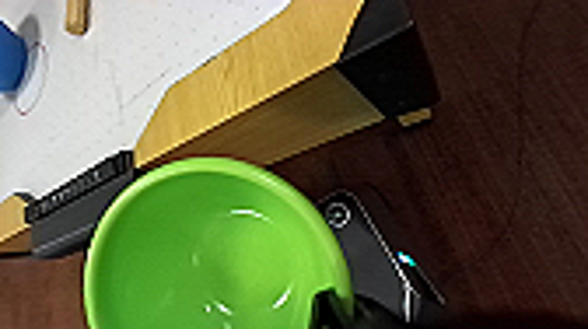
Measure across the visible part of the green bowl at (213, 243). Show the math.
Real size ≈ 12.3 cm
Edges: (92, 243), (337, 243)
Size in pixels = 337 - 92 = 245 px
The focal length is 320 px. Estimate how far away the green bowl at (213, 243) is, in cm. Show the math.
Distance = focal length × real size / size in pixels = 320 × 12.3 / 245 = 16.1 cm
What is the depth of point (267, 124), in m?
0.28
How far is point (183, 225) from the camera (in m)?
0.17
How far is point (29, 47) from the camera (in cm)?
56.4
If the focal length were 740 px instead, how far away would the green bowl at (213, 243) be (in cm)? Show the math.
Distance = focal length × real size / size in pixels = 740 × 12.3 / 245 = 37.2 cm
